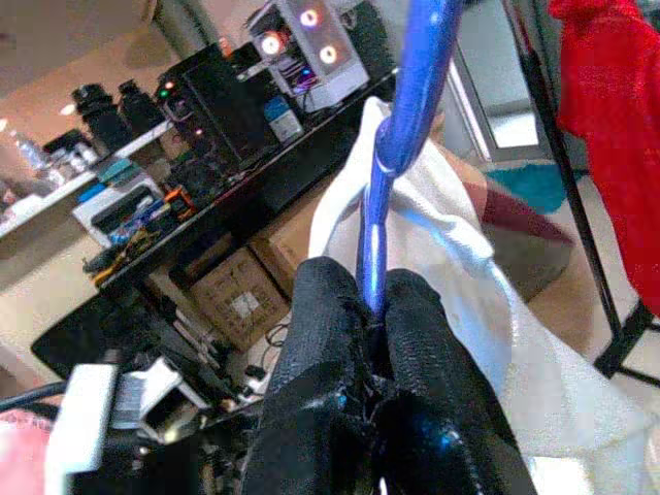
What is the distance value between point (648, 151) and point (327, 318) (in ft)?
2.02

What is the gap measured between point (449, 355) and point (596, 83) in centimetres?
66.2

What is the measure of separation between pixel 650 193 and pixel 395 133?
2.093ft

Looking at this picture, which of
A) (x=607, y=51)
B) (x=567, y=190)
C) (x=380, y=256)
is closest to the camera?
(x=380, y=256)

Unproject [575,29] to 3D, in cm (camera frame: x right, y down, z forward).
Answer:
(34.5, -29.7, 58.3)

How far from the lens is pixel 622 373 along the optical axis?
0.84 meters

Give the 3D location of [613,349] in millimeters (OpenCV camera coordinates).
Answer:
(590, 225, 863)

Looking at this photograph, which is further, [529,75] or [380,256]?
[529,75]

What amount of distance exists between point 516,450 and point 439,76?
2.29 inches

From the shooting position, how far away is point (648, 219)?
0.58 m

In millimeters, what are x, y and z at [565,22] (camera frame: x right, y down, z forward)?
(342, -317, 602)

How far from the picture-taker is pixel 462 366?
0.06 meters

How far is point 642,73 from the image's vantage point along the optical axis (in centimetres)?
47.4

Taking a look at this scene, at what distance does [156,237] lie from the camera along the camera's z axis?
1.30m

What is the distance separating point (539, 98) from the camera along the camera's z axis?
2.251 ft

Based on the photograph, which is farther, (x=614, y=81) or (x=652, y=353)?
(x=652, y=353)

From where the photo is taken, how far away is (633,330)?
885 millimetres

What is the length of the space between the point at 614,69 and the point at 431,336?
623 millimetres

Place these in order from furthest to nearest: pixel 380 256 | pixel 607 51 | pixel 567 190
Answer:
pixel 567 190, pixel 607 51, pixel 380 256

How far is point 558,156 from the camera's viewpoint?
0.73m

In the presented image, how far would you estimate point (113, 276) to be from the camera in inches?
47.21

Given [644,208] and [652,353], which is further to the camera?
[652,353]
